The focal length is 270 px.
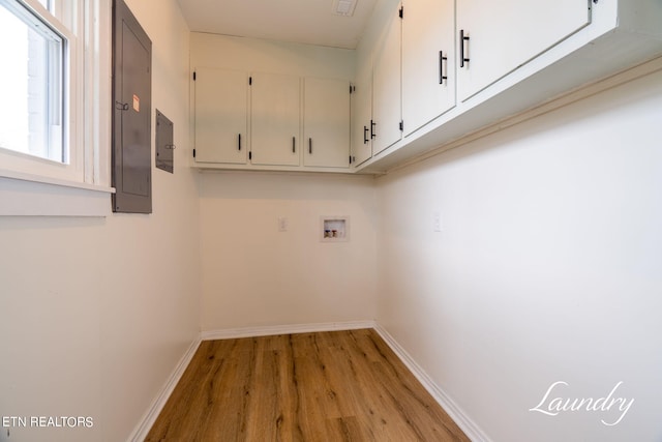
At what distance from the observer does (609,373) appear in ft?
2.82

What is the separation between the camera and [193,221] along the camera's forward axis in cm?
233

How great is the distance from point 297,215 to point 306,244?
1.00 feet

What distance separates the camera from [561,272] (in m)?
1.00

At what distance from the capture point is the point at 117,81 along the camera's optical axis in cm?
117

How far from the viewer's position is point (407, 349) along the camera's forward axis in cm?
215

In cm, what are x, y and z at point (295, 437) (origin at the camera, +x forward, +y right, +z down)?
(142, -19, 115)

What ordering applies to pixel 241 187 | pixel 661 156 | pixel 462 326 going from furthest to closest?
pixel 241 187 → pixel 462 326 → pixel 661 156

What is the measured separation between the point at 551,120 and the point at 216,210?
2.47m

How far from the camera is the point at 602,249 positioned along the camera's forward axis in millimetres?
880

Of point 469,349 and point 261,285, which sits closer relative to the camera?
point 469,349

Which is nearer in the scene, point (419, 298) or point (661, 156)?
point (661, 156)

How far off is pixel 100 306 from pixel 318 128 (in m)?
1.98

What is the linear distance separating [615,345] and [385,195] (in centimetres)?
190

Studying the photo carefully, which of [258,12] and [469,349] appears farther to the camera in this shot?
[258,12]

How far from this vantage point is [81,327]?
38.3 inches

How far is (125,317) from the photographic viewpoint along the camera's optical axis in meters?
1.26

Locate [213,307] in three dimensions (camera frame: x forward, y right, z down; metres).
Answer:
(2.54, -1.11, 0.82)

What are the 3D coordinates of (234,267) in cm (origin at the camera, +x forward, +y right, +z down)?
(257, -93, 45)

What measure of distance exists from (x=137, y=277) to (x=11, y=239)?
706mm

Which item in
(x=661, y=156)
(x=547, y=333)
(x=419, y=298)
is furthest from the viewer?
(x=419, y=298)

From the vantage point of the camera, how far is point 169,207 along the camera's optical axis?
1800 mm

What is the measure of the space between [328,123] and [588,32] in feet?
6.47
